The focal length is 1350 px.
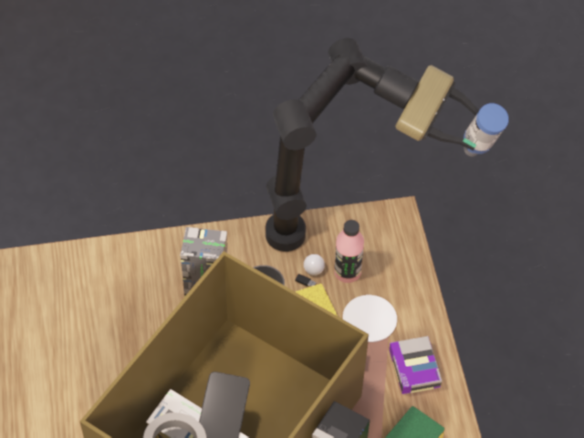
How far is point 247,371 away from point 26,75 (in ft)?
5.80

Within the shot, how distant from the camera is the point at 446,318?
100.37 inches

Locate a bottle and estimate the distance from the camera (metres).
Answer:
(485,128), 2.492 metres

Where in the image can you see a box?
(415, 365)

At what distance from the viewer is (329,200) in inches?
145.41

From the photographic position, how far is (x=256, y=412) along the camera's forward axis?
242.3 centimetres

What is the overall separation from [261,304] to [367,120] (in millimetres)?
1538

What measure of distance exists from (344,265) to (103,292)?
46.2 centimetres

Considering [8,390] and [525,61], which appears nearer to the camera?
[8,390]

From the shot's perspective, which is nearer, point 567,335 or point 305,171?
point 567,335

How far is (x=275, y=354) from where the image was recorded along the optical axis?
249.3 cm

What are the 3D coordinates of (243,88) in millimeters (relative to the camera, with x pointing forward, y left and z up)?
(3922, 142, 378)

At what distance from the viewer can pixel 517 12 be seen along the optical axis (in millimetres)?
4120

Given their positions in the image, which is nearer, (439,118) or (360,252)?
(360,252)

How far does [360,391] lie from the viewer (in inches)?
95.42

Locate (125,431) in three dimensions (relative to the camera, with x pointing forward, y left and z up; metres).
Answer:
(2.350, 0.290, -0.369)

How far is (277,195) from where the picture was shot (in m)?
2.52

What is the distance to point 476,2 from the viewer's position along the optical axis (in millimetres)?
4142

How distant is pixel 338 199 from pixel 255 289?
1.34 m
